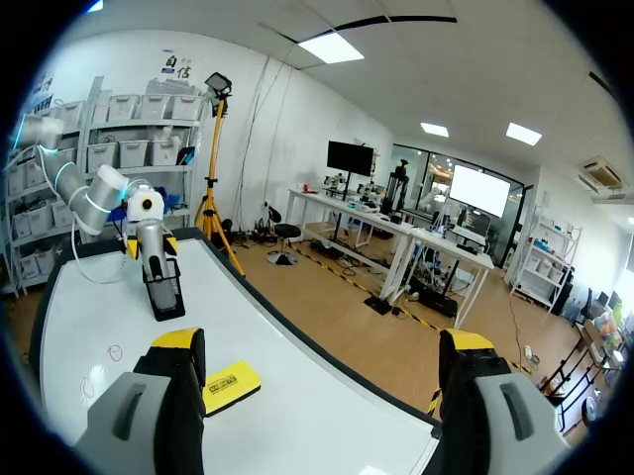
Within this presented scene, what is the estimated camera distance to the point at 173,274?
0.327 metres

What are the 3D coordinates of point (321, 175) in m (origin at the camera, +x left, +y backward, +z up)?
(0.015, -3.709, 1.227)

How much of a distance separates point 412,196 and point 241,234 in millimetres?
4731

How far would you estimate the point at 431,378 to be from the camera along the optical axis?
1071 mm

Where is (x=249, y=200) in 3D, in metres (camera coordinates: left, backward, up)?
(1.017, -2.743, 0.584)

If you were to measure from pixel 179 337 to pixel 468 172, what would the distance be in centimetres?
220.7

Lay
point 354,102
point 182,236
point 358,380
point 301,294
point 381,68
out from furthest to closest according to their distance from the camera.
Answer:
point 354,102
point 381,68
point 301,294
point 182,236
point 358,380

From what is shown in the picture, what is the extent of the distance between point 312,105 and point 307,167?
1.110 meters

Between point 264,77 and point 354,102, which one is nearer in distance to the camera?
point 264,77

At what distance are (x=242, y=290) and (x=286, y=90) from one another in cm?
311.2

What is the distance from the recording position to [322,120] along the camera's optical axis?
3.220m

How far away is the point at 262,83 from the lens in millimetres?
2146

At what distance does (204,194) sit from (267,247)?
3.490 ft

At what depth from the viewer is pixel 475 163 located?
13.332 feet

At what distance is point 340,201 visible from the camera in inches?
89.64

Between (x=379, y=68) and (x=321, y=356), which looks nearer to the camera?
(x=321, y=356)

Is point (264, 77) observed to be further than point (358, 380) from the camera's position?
Yes

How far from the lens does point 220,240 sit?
205.9 cm

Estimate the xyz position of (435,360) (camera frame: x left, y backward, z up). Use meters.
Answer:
(-0.863, -1.235, -0.904)

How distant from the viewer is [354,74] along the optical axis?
7.897ft

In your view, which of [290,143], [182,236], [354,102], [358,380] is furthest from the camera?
[354,102]

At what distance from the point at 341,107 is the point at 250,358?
13.901ft

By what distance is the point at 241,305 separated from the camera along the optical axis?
0.424 meters
